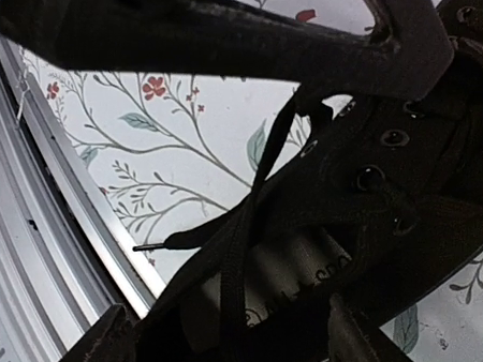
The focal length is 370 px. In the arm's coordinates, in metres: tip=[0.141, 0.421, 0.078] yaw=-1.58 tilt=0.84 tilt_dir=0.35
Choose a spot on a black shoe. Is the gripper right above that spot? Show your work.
Black shoe: at (397, 190)
Where the gripper would land: (249, 312)
Error right in the picture ≈ 0.048 m
Error up in the picture ≈ 0.033 m
Picture right, in the arm's axes = (cos(yaw), sin(yaw)) = (cos(-1.58), sin(-1.58)) = (-0.009, -1.000)
Picture up, in the arm's axes = (-sin(yaw), cos(yaw)) = (1.000, -0.009)
Move = error right · picture right + error up · picture up = 0.048 · (-0.009, -1.000) + 0.033 · (1.000, -0.009) = (0.033, -0.048) m
New position = tip + move = (0.141, 0.421) + (0.033, -0.048) = (0.174, 0.373) m
Distance to move = √(0.033² + (-0.048)²) = 0.058 m
Lined up (within 0.02 m)? 0.058 ≥ 0.02, so no
